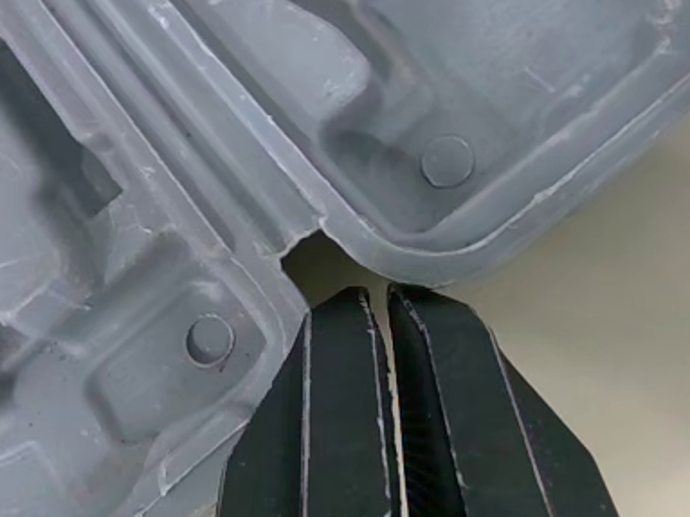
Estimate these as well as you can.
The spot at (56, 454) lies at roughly 114 millimeters from the camera.
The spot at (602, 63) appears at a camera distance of 105 millimeters.
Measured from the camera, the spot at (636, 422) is 100 millimeters away.
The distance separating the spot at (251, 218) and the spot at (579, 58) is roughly 55 millimeters.
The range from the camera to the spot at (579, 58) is 107 millimeters.
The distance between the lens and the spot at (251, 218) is 97 millimeters.
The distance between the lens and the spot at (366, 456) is 62 millimeters.
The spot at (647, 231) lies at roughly 103 millimeters from the camera.
